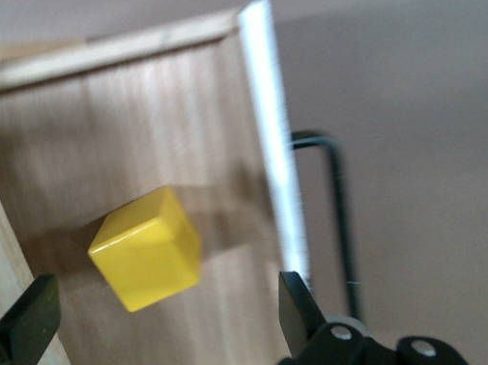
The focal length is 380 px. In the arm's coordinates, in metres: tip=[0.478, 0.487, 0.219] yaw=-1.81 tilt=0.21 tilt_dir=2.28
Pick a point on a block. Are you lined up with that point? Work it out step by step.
Block: pixel (146, 248)
Where the gripper would land: (194, 186)
Offset right in the image ≈ -0.020 m
Offset up in the image ≈ -0.013 m
Image right, in the arm's axes = (cos(yaw), sin(yaw)) = (cos(-1.81), sin(-1.81)) = (-0.237, -0.972)
Image up, in the arm's axes = (-sin(yaw), cos(yaw)) = (0.972, -0.237)
Move = offset right · image right + offset up · image up = -0.020 · (-0.237, -0.972) + (-0.013) · (0.972, -0.237) = (-0.008, 0.023) m
New position = tip + move = (0.478, 0.487) + (-0.008, 0.023) = (0.470, 0.510) m
Length of the move = √((-0.008)² + 0.023²) = 0.024 m
Lined up (within 0.02 m)? 0.024 ≥ 0.02, so no
